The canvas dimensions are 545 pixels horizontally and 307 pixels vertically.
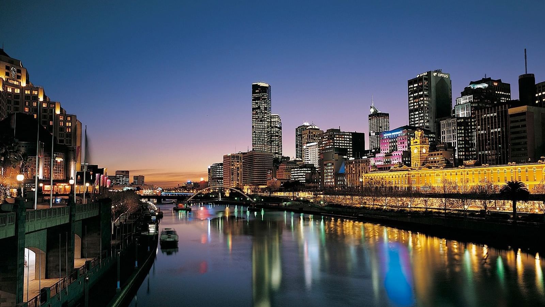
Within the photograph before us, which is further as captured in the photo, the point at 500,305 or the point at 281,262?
the point at 281,262

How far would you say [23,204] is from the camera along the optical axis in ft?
76.8

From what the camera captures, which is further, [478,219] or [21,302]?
[478,219]

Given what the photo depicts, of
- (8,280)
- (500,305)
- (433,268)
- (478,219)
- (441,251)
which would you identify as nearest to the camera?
(8,280)

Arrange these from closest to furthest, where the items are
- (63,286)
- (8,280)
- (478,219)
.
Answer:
(8,280) → (63,286) → (478,219)

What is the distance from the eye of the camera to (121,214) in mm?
77500

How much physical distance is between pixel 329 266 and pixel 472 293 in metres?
17.1

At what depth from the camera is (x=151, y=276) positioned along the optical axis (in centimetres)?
4556

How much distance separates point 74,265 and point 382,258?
37.3 metres

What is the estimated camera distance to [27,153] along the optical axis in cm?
6800

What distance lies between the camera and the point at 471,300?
36.4m

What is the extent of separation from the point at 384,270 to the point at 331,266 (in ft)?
19.8

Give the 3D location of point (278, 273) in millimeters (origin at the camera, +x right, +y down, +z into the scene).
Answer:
(666, 13340, 48531)

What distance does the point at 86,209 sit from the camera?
123 feet

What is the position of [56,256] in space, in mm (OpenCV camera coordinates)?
(-15683, 7441, 31469)

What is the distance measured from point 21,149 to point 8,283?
62285mm

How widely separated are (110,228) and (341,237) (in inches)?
1753

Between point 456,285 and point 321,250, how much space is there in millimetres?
24701

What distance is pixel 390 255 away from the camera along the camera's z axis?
191 ft

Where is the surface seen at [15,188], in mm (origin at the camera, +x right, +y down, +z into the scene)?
(-36803, 5006, 62281)

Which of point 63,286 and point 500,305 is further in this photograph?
point 500,305

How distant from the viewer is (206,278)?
151 ft

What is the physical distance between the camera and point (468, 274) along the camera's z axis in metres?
45.6
